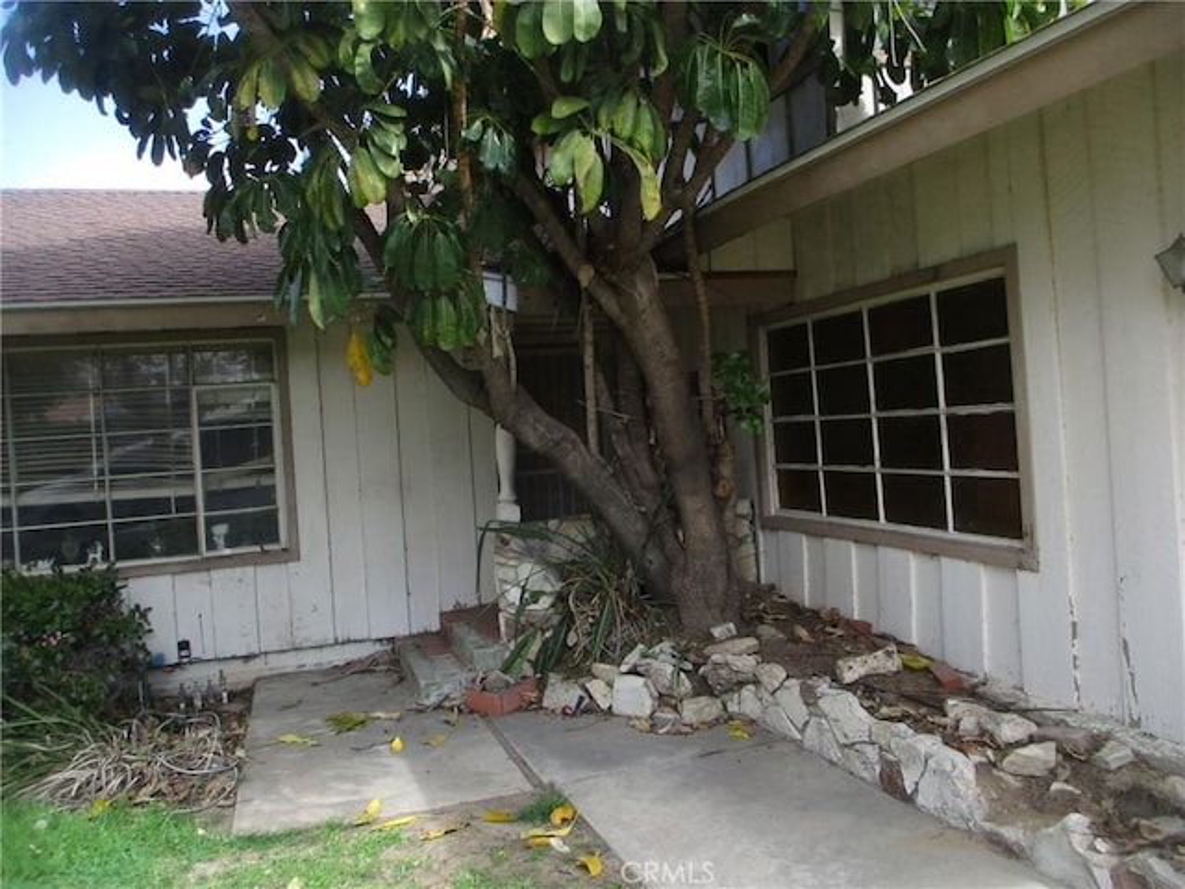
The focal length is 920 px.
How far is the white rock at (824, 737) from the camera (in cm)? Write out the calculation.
Edge pixels: (802, 734), (842, 758)
Physical span ~ 21.3 cm
Apparent span = sqrt((842 - 802)**2 + (758 - 734)**2) = 47 px
Distance = focal length * physical span / apparent span = 920 * 21.3 / 47 = 416.9 cm
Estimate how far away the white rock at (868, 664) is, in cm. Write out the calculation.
Edge pixels: (836, 675), (900, 657)
Physical span ~ 33.1 cm
Apparent span = sqrt((900 - 836)**2 + (675 - 657)**2) = 66 px
Distance = focal length * physical span / apparent span = 920 * 33.1 / 66 = 461.4 cm
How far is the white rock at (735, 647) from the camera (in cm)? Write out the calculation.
Edge pixels: (704, 647), (759, 645)
Physical span ~ 29.8 cm
Apparent span = sqrt((759 - 704)**2 + (647 - 645)**2) = 55 px
Distance = focal length * physical span / apparent span = 920 * 29.8 / 55 = 498.5 cm
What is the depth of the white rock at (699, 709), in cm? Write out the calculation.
Edge pixels: (679, 711), (725, 711)
Physical span ~ 23.5 cm
Apparent span = 725 - 679 = 46 px
Distance = focal length * physical span / apparent span = 920 * 23.5 / 46 = 470.0 cm
